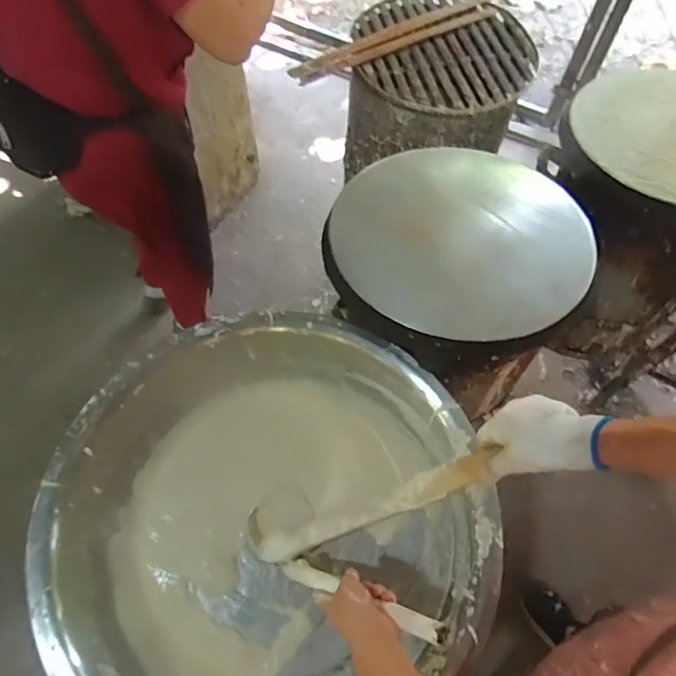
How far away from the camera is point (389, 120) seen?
973 mm

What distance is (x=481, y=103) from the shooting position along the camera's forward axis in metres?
0.92

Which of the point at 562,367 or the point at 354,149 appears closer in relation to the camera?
the point at 354,149

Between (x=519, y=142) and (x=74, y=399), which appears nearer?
(x=74, y=399)

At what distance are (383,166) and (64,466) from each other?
64.3 centimetres

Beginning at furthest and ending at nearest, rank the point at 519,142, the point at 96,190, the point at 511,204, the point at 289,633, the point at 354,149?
the point at 519,142 > the point at 354,149 > the point at 96,190 > the point at 511,204 > the point at 289,633

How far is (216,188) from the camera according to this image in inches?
68.78

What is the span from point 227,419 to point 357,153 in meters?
0.68

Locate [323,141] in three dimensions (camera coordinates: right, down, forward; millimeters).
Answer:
(-59, -816, 2026)

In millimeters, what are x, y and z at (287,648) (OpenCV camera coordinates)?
(-71, 435, 681)

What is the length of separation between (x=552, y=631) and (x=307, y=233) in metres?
1.40

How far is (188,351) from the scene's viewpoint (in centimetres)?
69.8

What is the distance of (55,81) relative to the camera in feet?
2.54

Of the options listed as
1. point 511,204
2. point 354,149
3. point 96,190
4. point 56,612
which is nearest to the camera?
point 56,612

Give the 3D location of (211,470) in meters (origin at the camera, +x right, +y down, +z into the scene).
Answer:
(-0.204, 0.212, 0.782)

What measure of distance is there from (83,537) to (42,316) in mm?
1288

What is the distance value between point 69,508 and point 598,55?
2.39 metres

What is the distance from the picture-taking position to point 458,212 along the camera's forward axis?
0.75 m

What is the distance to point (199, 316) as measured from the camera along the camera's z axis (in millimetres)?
1389

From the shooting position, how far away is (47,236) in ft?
5.80

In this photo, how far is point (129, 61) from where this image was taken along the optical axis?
749 mm

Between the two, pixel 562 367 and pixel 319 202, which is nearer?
pixel 562 367

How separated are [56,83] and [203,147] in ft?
2.67
